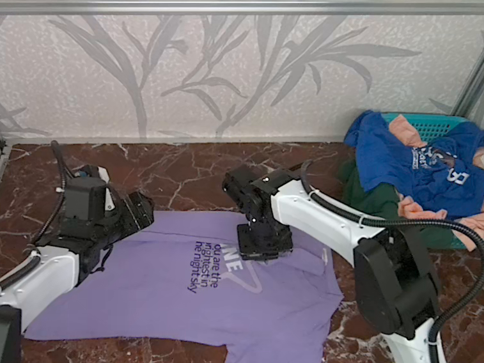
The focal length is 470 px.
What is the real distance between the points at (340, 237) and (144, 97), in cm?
71.1
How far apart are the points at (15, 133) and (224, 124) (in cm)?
56.1
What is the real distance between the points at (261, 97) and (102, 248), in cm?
60.2
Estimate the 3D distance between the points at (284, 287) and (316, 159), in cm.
38.6
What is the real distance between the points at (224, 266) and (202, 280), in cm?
5.7
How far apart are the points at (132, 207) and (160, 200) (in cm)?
27.6
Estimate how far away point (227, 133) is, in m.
1.276
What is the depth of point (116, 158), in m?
1.214
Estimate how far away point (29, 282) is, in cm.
55.6
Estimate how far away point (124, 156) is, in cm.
121.2
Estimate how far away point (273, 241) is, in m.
0.868
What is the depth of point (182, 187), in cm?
114.6
